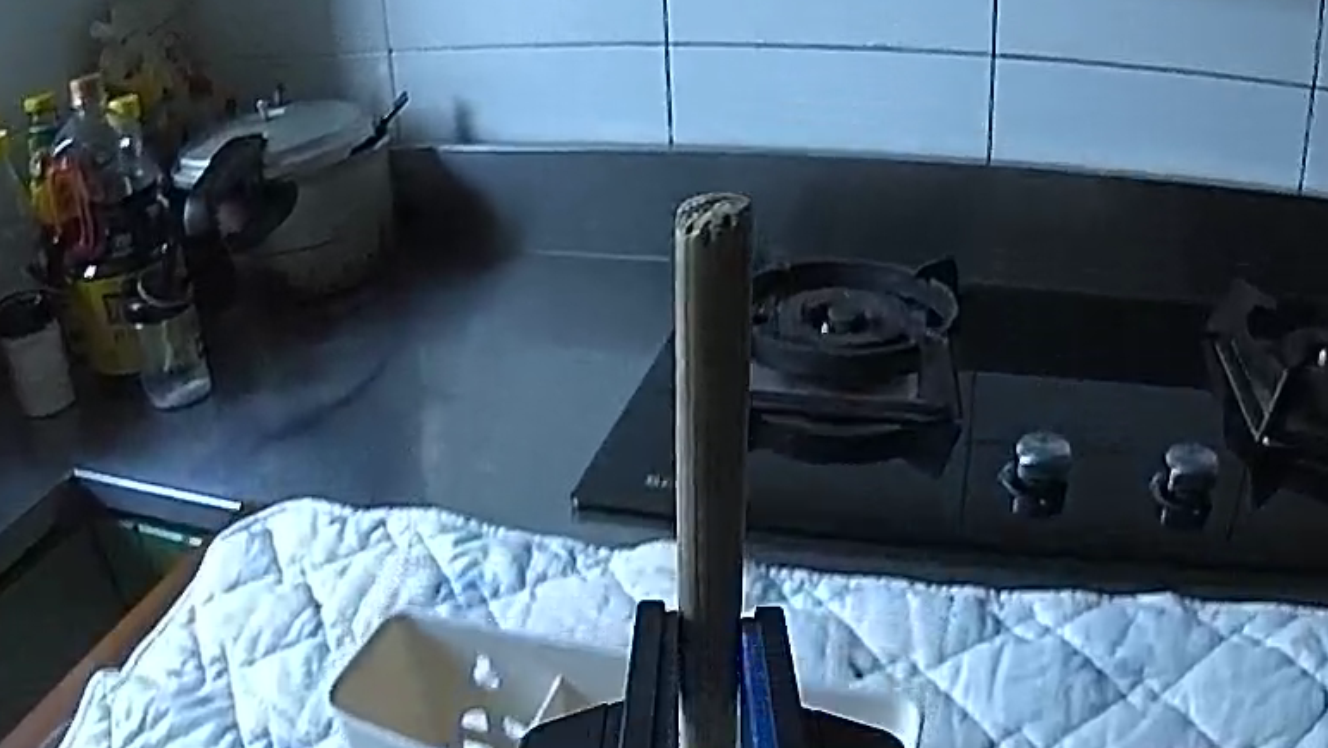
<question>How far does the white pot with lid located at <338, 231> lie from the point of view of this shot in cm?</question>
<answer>103.9</answer>
